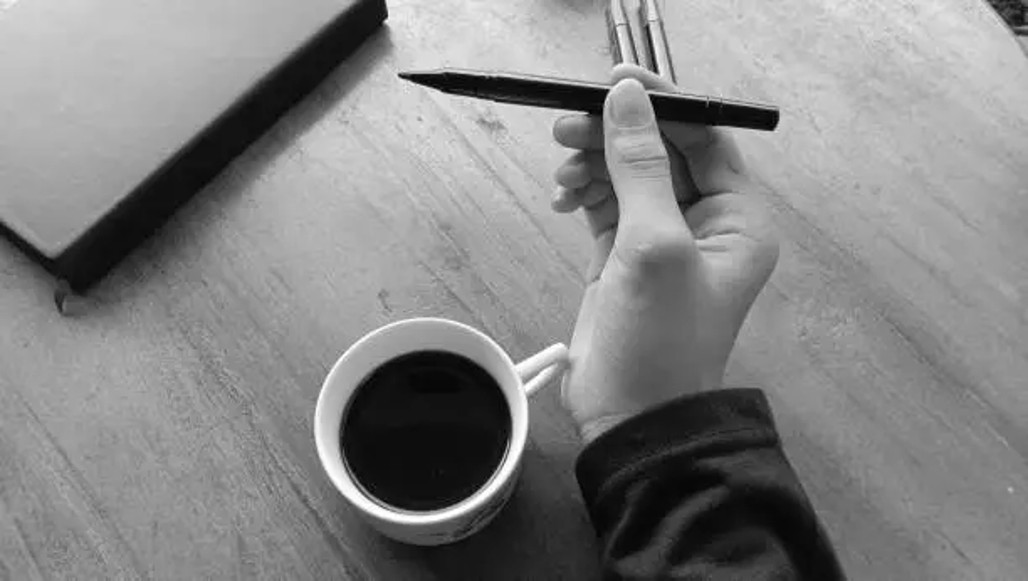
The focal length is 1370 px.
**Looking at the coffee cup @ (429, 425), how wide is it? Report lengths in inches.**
Approx. 3.2 inches

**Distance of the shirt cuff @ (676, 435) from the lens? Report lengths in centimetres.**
Approx. 51.0 centimetres

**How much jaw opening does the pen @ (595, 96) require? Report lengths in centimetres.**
Approx. 1.2 centimetres

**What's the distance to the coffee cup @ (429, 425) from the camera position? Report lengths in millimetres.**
Approx. 518 millimetres

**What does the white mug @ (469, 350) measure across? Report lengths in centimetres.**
Approx. 8.0 centimetres

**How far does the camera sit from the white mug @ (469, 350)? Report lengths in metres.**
Approx. 0.520 metres

